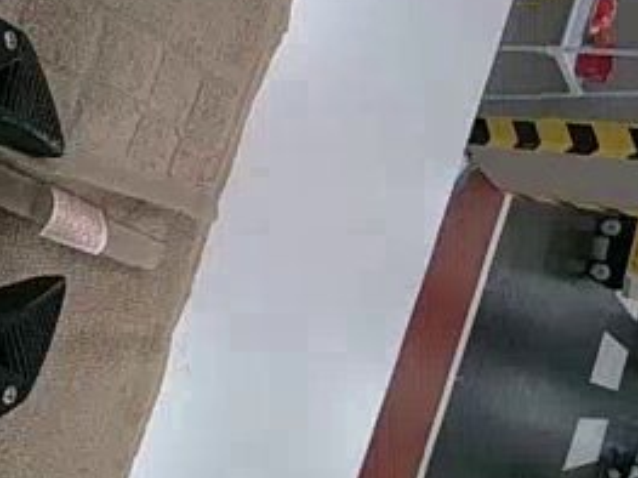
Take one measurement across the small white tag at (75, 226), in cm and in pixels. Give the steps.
Actual span ≈ 1.9 cm
Edges: (69, 246), (83, 202)
Span in the image = √((83 - 69)² + (246 - 202)²) = 46 px
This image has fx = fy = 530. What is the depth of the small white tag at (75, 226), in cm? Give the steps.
Depth = focal length × actual span / span in the image = 530 × 1.9 / 46 = 21.9 cm
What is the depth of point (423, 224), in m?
0.474
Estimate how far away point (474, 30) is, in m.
0.473
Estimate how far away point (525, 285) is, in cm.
349.8
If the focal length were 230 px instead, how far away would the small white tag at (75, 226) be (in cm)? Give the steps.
Depth = focal length × actual span / span in the image = 230 × 1.9 / 46 = 9.5 cm
